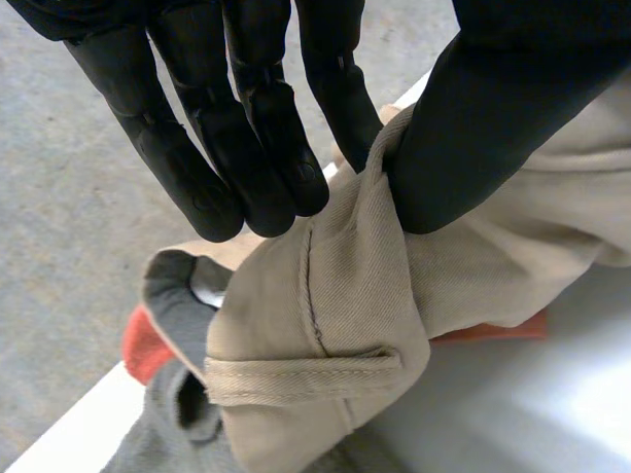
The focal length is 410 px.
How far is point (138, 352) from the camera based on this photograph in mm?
341

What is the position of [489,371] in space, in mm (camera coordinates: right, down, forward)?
(86, 67, 198)

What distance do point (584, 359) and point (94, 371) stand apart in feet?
2.014

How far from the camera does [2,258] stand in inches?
20.57

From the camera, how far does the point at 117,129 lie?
0.584 metres

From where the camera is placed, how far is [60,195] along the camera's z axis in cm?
55.0

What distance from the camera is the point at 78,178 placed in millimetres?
560

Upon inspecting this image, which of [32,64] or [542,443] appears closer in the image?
[542,443]

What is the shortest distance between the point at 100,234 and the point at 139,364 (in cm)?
30.5

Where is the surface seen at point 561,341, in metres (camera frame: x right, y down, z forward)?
(0.118, 0.051, 0.192)

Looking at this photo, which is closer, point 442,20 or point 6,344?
point 6,344

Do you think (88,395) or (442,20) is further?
(442,20)

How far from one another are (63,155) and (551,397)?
0.613 meters

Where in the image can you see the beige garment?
(324, 298)

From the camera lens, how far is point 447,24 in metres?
0.827

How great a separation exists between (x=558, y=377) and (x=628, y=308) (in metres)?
0.050

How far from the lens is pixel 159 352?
335 mm

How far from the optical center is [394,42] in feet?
2.554
